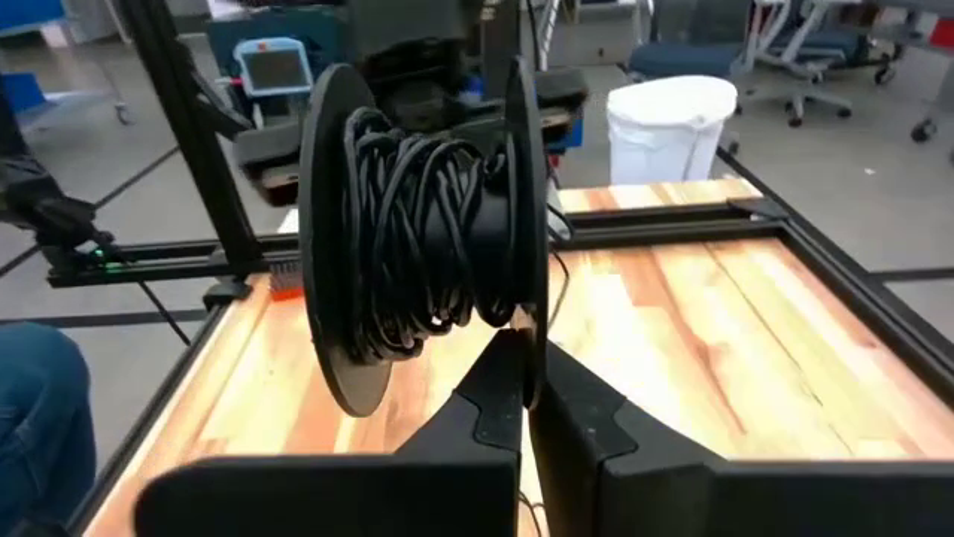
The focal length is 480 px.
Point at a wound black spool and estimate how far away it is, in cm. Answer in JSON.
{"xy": [422, 211], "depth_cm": 10.6}
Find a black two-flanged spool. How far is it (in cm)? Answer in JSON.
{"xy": [355, 367], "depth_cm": 11.2}
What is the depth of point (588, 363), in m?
0.484
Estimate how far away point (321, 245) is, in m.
0.097
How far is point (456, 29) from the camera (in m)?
0.218
